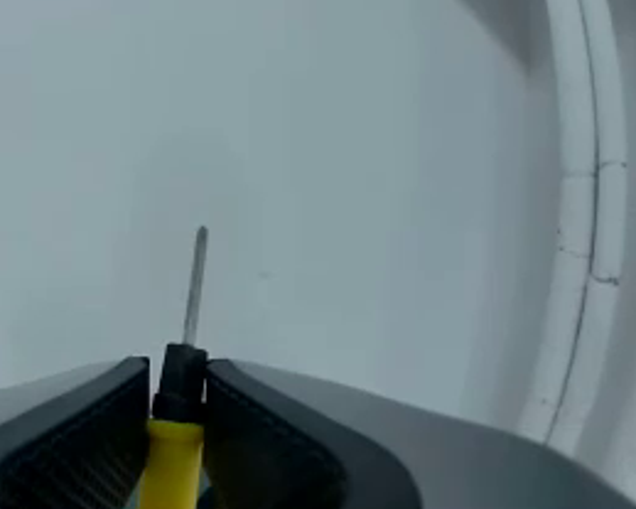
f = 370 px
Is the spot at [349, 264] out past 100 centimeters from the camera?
no
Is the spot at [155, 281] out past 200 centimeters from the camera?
no
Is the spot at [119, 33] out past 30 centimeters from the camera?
yes
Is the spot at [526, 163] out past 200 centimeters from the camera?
no
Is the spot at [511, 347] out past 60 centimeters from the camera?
yes
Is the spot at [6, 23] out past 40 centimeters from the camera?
yes
